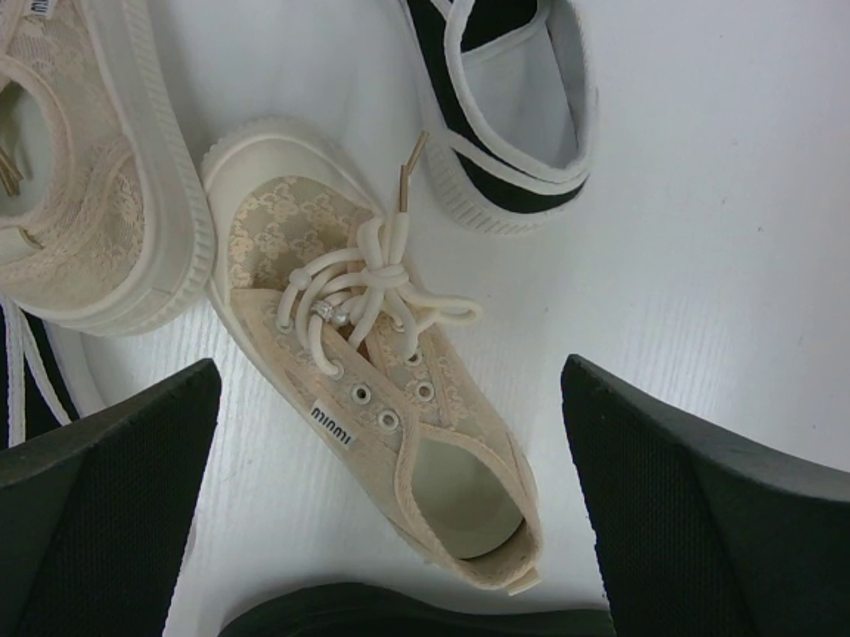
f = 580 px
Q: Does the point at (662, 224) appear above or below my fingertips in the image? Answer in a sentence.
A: In the image, the point at (662, 224) is above the fingertips.
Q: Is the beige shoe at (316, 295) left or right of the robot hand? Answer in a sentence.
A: In the photo, the beige shoe at (316, 295) is found to the left of the gripper.
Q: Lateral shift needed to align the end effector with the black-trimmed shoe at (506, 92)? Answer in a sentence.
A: Measured sideways from the fingers, the position of the black-trimmed shoe at (506, 92) is 0.061 metres to the right.
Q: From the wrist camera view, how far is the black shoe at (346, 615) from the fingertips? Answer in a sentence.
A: From the fingertips, the distance to the black shoe at (346, 615) comes to 0.211 metres.
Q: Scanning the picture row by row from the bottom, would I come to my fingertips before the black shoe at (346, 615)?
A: No.
